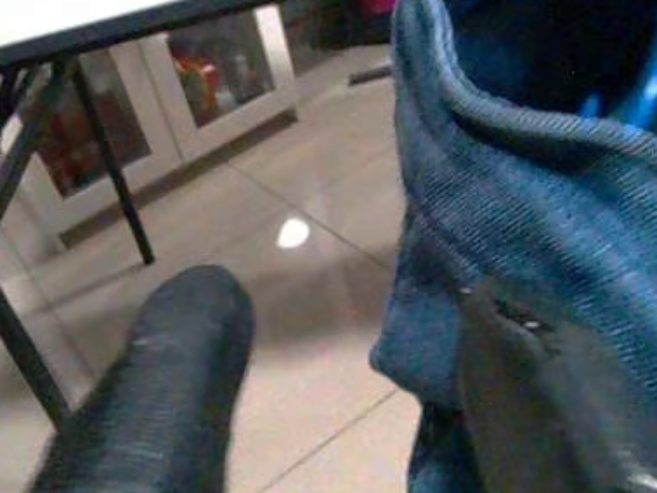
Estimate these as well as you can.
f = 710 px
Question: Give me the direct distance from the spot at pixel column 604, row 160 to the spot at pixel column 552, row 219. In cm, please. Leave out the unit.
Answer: 1.1

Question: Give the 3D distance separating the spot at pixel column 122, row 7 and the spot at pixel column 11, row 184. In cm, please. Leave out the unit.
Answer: 38.9

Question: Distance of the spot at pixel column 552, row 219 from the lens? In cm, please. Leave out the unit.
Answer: 11.0

